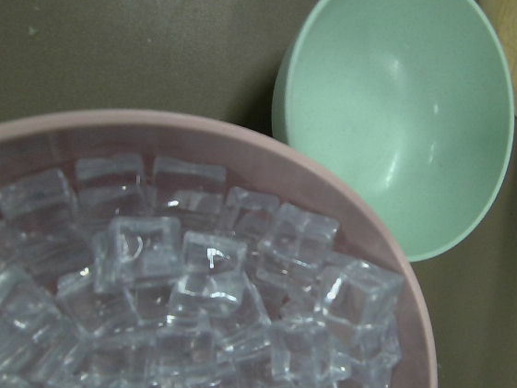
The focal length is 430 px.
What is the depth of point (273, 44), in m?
0.22
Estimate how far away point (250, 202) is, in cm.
15.5
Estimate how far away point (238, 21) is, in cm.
21.4
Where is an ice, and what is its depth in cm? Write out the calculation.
Pixel: (189, 187)
Opposite edges: (156, 189), (222, 200)
Span in pixels = √((222 − 156)² + (200 − 189)²) = 67 px
True span ≈ 2.3 cm
Distance = focal length × true span / span in pixels = 430 × 2.3 / 67 = 14.8 cm
